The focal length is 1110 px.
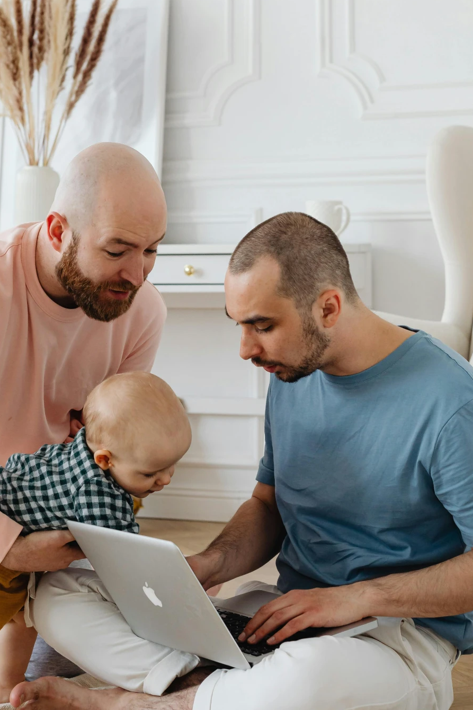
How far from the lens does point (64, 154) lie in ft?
12.3

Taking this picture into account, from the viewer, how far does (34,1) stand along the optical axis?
135 inches

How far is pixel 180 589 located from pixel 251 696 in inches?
7.1

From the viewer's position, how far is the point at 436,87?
11.5 ft

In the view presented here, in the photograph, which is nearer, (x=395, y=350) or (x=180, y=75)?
(x=395, y=350)

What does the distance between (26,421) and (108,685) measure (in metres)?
0.50

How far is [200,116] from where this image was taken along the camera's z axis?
371cm

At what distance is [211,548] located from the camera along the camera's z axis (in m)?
1.87

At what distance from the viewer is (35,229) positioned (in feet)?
6.47

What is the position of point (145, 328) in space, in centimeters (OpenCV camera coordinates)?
(-17, -5, 208)

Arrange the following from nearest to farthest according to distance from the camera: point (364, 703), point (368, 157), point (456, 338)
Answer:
point (364, 703) → point (456, 338) → point (368, 157)

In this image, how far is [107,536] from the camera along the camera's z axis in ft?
5.14

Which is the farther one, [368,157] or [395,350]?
[368,157]

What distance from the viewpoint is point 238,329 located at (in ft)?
11.9

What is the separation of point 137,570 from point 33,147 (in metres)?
2.31

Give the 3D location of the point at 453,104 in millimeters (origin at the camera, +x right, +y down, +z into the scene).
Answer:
(681, -789, 3485)

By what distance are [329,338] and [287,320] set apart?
0.28ft

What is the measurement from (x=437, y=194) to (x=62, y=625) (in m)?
1.83

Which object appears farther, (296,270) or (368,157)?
(368,157)

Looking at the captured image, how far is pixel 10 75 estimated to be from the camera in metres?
3.49

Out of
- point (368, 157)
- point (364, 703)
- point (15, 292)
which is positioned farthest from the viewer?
point (368, 157)

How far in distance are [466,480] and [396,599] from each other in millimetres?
198

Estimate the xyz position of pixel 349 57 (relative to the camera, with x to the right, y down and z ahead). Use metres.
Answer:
(0.37, -0.96, 3.56)
